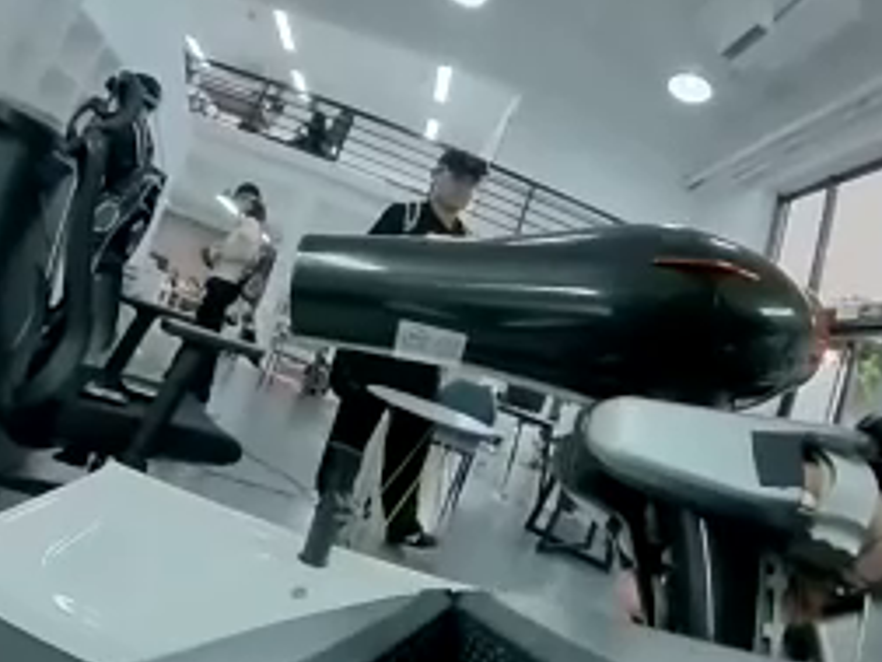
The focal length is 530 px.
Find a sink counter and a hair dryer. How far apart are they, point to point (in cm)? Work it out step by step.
Sink counter: pixel (141, 555), depth ~ 55.5 cm
Hair dryer: pixel (544, 316), depth ~ 19.3 cm
Offset in the image plane ~ 47.8 cm
Depth offset = 55.5 - 19.3 = 36.2 cm
Straight-line distance = sqrt(offset in the image plane**2 + depth offset**2) = sqrt(47.8**2 + 36.2**2) = 60.0 cm
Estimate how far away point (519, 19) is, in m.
5.330
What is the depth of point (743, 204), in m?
6.095
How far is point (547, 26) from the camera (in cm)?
531.3
